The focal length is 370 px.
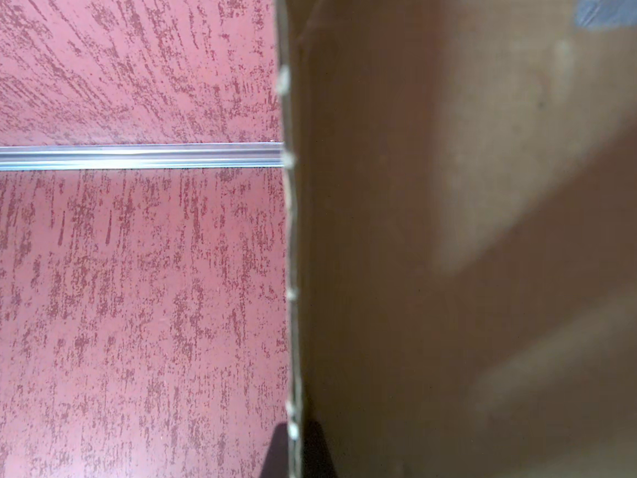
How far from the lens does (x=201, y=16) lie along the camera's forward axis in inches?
16.41

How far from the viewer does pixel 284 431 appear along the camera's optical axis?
8.8cm

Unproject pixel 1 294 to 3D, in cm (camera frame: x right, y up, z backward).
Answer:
(-57.8, -9.5, -64.0)

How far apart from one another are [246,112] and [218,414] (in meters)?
0.497

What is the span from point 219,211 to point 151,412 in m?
0.358

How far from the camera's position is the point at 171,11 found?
0.404 m

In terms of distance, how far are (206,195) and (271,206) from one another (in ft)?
0.435

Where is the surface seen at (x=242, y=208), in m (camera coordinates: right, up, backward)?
(-0.154, 0.059, -0.732)

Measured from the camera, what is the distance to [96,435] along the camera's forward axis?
62.0 centimetres

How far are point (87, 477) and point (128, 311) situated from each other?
0.849 feet

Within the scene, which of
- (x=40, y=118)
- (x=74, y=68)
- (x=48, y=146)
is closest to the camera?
(x=74, y=68)

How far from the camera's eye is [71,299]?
0.655 meters

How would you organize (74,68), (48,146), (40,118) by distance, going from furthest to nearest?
(48,146) > (40,118) > (74,68)

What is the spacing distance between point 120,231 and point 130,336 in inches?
7.29

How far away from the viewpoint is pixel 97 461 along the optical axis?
0.612 metres

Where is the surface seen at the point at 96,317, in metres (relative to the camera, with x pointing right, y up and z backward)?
(-0.406, -0.133, -0.655)

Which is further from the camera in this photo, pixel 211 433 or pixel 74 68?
pixel 211 433

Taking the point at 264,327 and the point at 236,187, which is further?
the point at 236,187

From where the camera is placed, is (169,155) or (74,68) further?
(169,155)

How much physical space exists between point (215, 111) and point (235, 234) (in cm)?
22.2

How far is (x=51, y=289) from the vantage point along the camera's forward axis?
653mm

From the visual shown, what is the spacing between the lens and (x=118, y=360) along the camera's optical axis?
64.7cm

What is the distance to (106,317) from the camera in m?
0.658
